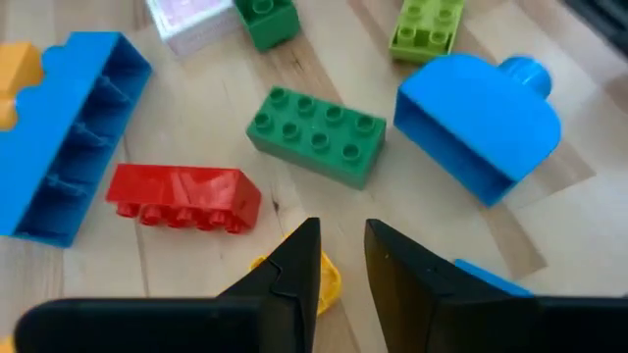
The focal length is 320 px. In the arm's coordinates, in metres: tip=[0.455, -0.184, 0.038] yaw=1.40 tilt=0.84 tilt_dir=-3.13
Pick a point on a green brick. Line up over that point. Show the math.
Green brick: at (324, 136)
Going straight down, the gripper lands at: (356, 262)
Error right in the picture ≈ -0.011 m
Error up in the picture ≈ 0.055 m
Picture right, in the arm's axes = (cos(yaw), sin(yaw)) = (cos(1.40), sin(1.40)) = (0.170, 0.985)
Picture up, in the arm's axes = (-sin(yaw), cos(yaw)) = (-0.985, 0.170)
Move = error right × picture right + error up × picture up = -0.011 × (0.170, 0.985) + 0.055 × (-0.985, 0.170) = (-0.056, -0.001) m
New position = tip + move = (0.455, -0.184) + (-0.056, -0.001) = (0.399, -0.185) m
Length of the move = √((-0.056)² + (-0.001)²) = 0.056 m
Lined up before moving (within 0.02 m)? 0.056 ≥ 0.02, so no
